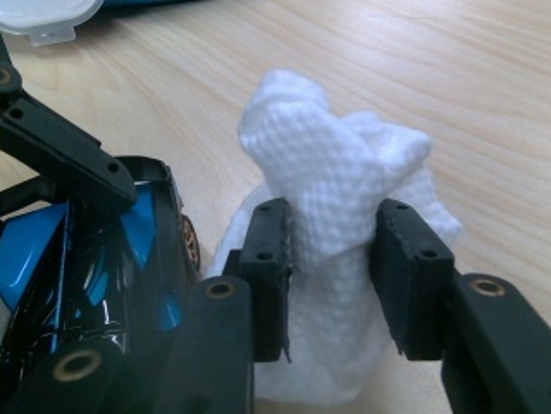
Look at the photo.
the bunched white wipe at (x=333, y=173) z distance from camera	3.5 inches
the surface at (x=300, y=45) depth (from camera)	8.3 inches
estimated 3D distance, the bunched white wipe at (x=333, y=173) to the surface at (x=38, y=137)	3.1 inches
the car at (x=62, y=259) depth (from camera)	4.7 inches
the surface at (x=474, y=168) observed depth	6.1 inches
